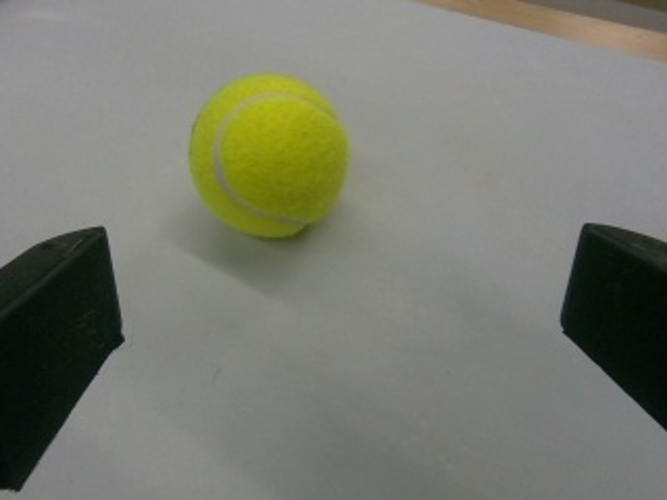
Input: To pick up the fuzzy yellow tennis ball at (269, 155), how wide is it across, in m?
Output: Around 0.061 m, I'd say.
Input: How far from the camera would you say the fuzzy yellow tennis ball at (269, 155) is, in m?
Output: The fuzzy yellow tennis ball at (269, 155) sits about 0.158 m away.
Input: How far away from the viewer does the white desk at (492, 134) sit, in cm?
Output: 25.0 cm, roughly.
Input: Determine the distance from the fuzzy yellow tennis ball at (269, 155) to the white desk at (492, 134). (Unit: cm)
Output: Around 15.1 cm.
